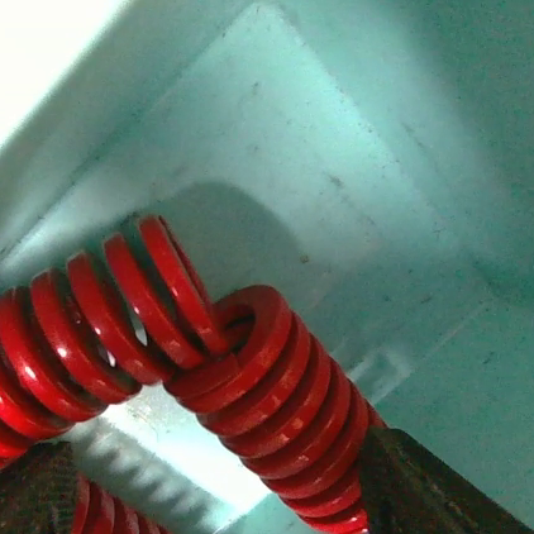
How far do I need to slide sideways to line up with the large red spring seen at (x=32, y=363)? left: 2.9 cm
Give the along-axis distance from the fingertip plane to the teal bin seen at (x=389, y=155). 3.7 cm
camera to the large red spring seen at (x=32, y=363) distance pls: 8.0 cm
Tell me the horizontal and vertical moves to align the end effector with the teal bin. right: 3.8 cm; up: 5.1 cm
